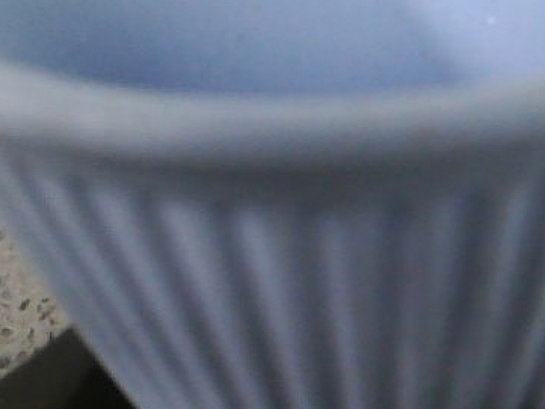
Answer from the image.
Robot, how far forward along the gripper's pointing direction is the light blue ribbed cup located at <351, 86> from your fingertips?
18 millimetres
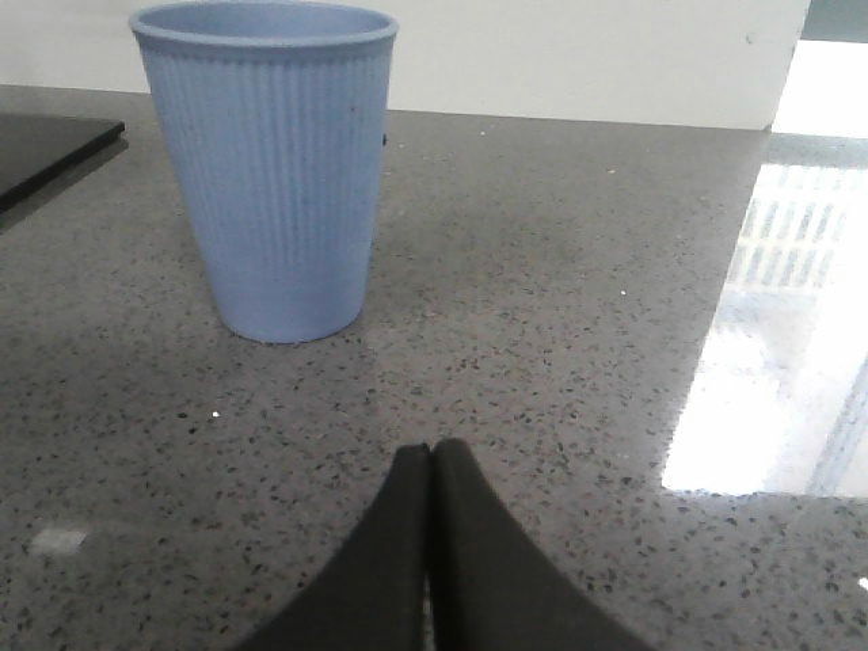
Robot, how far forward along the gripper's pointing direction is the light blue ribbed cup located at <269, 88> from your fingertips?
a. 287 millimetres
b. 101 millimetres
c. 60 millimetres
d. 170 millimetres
b.
